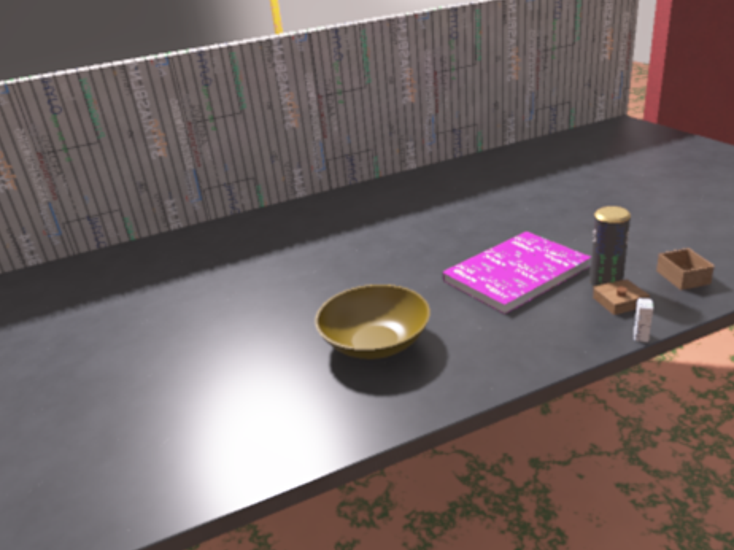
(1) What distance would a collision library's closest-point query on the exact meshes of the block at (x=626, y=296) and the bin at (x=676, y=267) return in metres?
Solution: 0.07 m.
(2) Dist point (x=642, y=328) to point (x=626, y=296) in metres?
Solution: 0.09 m.
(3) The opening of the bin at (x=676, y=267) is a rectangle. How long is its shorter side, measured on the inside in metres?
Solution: 0.05 m.
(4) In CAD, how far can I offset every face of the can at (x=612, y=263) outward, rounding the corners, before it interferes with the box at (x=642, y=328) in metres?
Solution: 0.11 m.
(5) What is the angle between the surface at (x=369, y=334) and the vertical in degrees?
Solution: 90 degrees.
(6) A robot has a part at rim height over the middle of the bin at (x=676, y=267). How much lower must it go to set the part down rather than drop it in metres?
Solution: 0.03 m.
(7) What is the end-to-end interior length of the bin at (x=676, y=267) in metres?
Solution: 0.06 m.
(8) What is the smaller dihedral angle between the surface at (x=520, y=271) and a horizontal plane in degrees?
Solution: 0 degrees.
